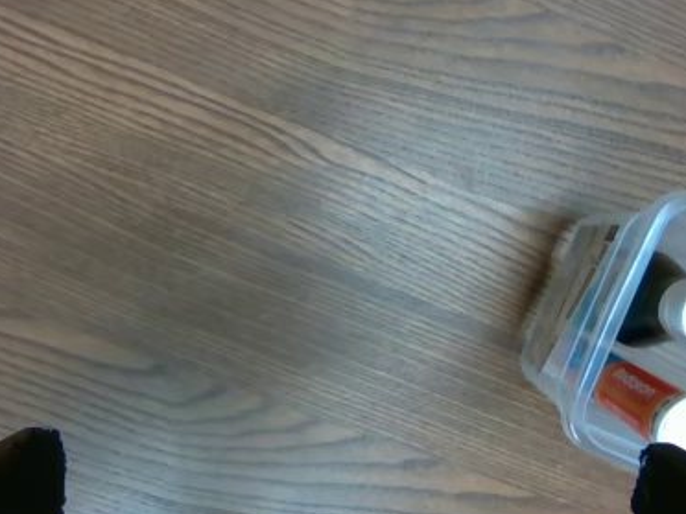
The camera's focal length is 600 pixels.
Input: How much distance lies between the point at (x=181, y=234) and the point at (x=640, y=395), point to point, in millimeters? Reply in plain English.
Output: They're about 257 mm apart.
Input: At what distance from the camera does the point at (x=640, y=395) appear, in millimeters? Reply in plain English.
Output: Somewhere near 271 mm.
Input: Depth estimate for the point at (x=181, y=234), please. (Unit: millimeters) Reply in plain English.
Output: The point at (x=181, y=234) sits about 355 mm away.
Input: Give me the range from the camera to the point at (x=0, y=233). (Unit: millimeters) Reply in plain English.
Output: Approximately 346 mm.
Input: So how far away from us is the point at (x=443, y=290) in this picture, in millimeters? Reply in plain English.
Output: Roughly 369 mm from the viewpoint.
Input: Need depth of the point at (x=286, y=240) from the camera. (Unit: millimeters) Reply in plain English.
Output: Maybe 360 mm.
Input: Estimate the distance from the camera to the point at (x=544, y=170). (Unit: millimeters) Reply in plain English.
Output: Approximately 369 mm.
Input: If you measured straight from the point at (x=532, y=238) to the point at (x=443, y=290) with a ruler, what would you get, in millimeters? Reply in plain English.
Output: I get 64 mm.
